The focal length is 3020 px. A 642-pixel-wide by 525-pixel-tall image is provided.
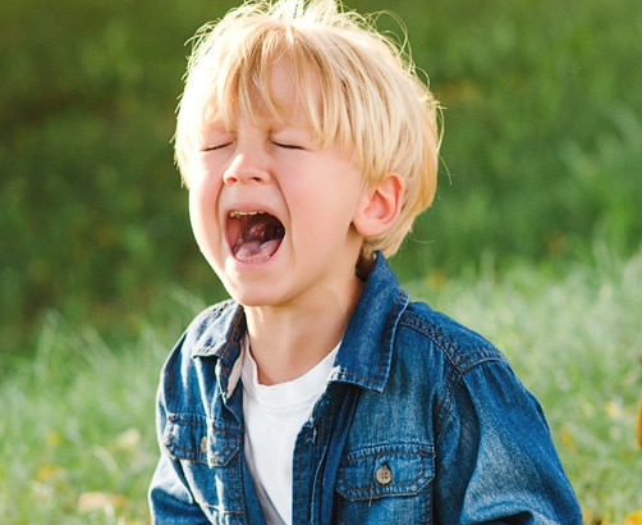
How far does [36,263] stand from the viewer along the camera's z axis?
70.0 ft

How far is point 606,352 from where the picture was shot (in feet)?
37.4

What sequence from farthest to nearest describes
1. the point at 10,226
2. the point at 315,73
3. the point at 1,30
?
1. the point at 1,30
2. the point at 10,226
3. the point at 315,73

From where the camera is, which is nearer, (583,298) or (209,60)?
(209,60)

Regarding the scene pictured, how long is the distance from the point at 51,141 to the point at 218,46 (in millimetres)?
18296

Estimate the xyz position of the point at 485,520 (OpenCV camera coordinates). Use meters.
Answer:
(0.29, 0.45, 5.29)

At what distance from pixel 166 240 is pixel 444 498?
16136 millimetres

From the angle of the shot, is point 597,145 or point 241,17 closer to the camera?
point 241,17

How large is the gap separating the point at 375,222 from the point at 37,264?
51.8 ft

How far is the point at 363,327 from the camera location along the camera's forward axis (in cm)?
553

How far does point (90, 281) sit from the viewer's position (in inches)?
822

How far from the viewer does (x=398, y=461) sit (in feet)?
17.8

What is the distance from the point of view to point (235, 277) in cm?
535

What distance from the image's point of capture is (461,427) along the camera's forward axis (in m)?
5.42

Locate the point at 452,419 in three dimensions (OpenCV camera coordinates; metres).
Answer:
(0.23, 0.28, 5.41)

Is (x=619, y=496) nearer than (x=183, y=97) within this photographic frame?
No

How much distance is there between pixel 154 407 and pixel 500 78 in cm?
1348

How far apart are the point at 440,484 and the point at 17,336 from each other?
564 inches

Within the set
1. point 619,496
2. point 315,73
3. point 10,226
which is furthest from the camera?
point 10,226

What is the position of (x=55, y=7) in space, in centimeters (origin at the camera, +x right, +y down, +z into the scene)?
(-242, -232, 2752)

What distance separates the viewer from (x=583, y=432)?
10454 mm

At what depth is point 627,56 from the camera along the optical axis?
24.7 meters

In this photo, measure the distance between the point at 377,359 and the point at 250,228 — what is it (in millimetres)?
337
